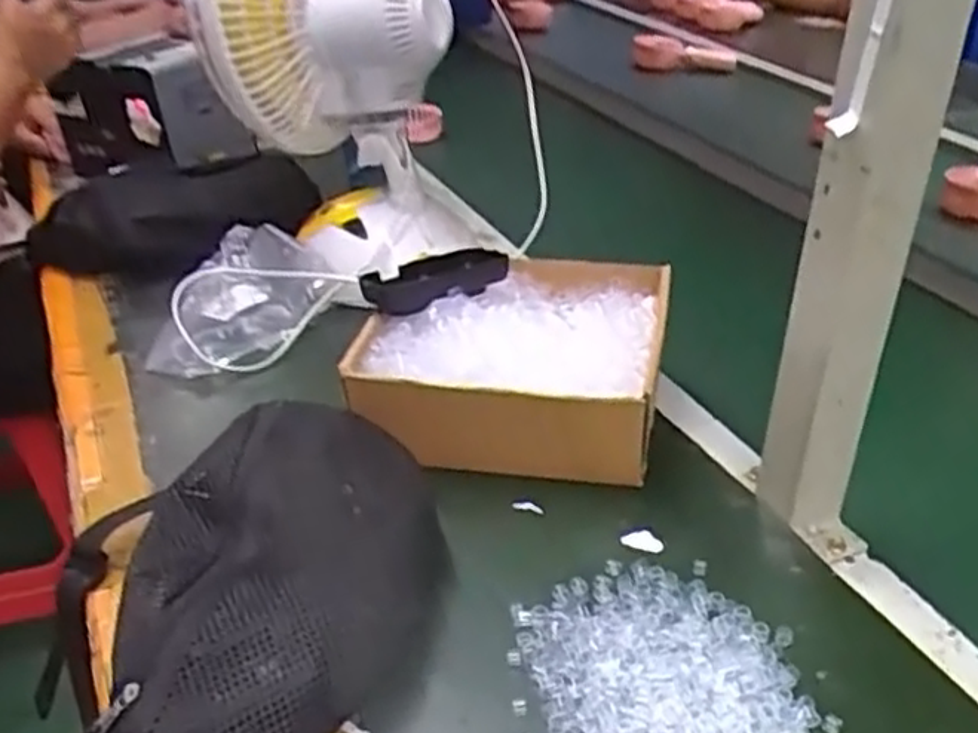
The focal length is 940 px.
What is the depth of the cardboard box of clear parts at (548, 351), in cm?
70.1
